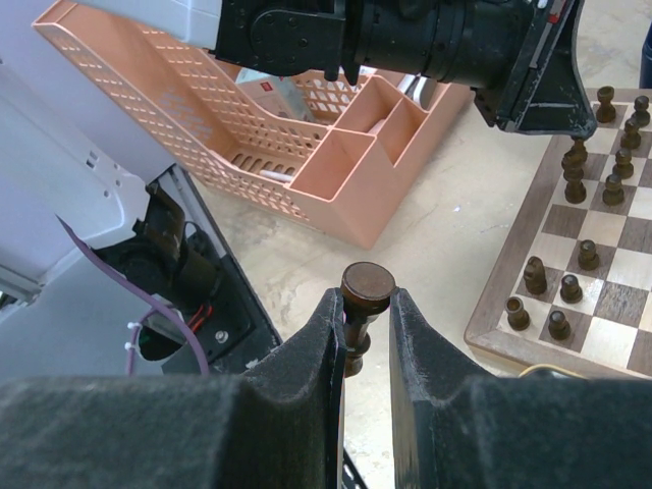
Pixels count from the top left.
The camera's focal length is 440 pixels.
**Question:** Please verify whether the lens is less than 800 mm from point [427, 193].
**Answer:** yes

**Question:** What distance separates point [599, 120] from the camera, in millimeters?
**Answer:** 387 mm

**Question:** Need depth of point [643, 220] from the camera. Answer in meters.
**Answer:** 0.321 m

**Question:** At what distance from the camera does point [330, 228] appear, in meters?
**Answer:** 0.480 m

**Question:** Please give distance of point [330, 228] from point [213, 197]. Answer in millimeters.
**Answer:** 256 mm

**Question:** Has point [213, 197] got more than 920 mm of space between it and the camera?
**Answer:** no

